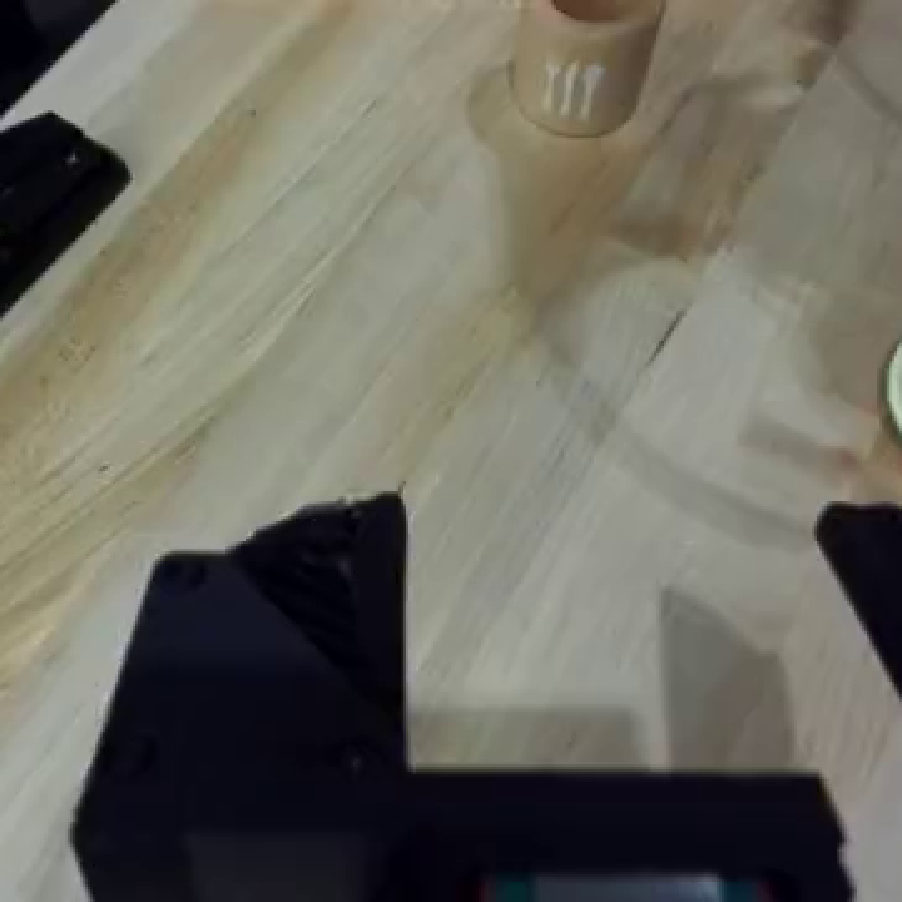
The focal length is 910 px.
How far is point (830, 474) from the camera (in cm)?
35.4
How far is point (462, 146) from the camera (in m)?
0.418
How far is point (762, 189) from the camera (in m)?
0.405
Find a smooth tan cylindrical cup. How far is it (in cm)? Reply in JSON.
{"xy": [585, 38], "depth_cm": 36.9}
